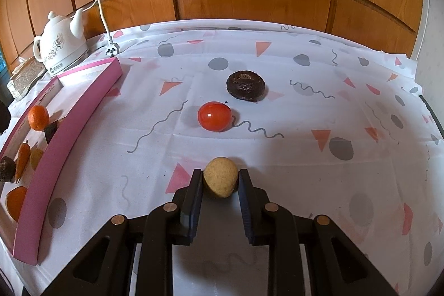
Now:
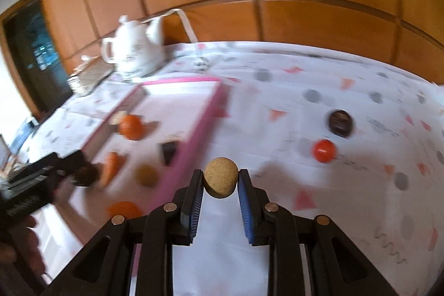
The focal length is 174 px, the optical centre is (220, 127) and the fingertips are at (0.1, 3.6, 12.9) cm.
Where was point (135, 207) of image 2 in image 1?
[25, 191]
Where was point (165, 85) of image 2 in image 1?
[73, 75]
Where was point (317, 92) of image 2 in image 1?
[224, 58]
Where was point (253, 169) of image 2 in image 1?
[128, 144]
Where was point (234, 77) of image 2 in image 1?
[137, 57]
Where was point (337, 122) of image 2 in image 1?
[238, 83]
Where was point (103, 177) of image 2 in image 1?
[16, 169]
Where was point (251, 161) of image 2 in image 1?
[127, 136]
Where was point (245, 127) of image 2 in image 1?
[132, 103]
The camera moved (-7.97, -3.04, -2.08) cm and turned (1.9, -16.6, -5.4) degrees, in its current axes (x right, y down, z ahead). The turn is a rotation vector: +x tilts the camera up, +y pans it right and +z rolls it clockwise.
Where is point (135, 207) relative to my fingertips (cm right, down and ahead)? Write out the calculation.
Same point in image 1: (25, 191)
Lens distortion: too large to triangulate
Depth by eye ≈ 13.8 cm
Right of the camera ≈ -8.1 cm
Down from the camera ≈ 7.6 cm
From the fingertips = (right, down, depth) − fingertips = (-8.1, 7.6, 13.8) − (0.1, 3.6, 12.9) = (-8.2, 4.0, 0.9) cm
Between the fingers? no
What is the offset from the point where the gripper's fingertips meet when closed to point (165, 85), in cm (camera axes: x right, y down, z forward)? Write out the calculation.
Same point in image 1: (73, 75)
Lens distortion: too large to triangulate
Depth by eye ≈ 32.0 cm
Right of the camera ≈ -10.7 cm
Down from the camera ≈ -8.2 cm
From the fingertips = (right, down, depth) − fingertips = (-10.7, -8.2, 32.0) − (0.1, 3.6, 12.9) = (-10.8, -11.8, 19.1) cm
Between the fingers? no
